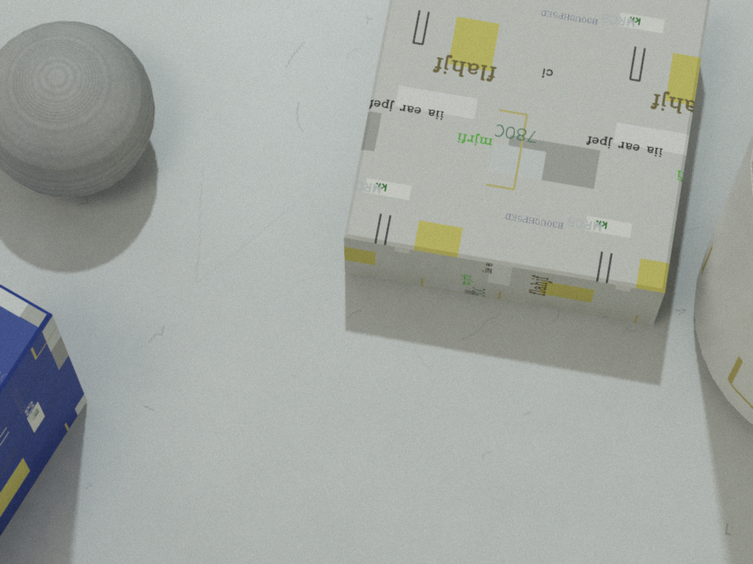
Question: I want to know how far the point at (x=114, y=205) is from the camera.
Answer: 65.9 centimeters

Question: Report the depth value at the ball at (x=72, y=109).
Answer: 62.2 centimeters

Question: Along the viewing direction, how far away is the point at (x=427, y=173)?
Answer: 63.1 centimeters

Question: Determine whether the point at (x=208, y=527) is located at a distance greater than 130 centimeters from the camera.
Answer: no

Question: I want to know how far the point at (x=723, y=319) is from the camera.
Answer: 60.9 centimeters

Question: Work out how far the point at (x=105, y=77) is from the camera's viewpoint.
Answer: 62.6 centimeters

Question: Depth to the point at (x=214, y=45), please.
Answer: 67.2 centimeters

